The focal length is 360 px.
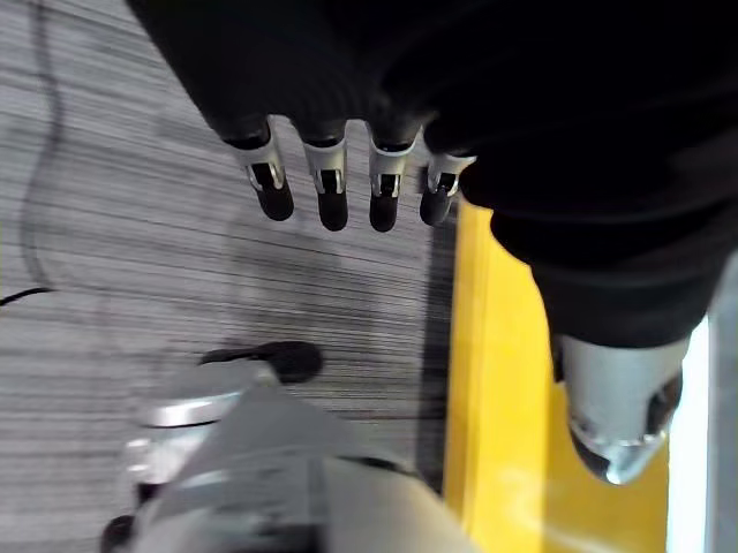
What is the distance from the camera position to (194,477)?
0.16 meters

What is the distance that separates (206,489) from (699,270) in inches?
6.92

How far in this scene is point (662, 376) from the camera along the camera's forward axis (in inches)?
3.49

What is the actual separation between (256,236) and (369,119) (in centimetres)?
52.8

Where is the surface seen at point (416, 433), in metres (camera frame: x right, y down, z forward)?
(0.076, 0.256, 0.665)

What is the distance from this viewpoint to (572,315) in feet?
0.27

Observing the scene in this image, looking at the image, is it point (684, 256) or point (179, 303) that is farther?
point (179, 303)

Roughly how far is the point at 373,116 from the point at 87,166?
0.62m

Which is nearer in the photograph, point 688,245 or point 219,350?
point 688,245

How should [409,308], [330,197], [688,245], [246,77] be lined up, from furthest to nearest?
[409,308] → [330,197] → [246,77] → [688,245]

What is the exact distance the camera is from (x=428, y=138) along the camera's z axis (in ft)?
0.22

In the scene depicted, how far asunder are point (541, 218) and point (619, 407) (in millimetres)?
68

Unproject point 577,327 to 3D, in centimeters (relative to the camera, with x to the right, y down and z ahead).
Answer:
(4.7, 0.8, 8.5)

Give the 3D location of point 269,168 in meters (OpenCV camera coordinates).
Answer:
(-0.048, -0.057, 0.160)

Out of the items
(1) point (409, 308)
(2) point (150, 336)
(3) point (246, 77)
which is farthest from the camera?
(1) point (409, 308)

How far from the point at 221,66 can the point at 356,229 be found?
547 mm

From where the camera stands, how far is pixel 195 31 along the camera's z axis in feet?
0.24

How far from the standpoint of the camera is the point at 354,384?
63.0 cm

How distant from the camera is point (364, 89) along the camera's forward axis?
7.0 centimetres

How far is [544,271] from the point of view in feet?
0.25

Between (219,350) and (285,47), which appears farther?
(219,350)

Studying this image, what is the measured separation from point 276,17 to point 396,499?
0.530 feet

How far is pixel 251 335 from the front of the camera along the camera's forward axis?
0.58m
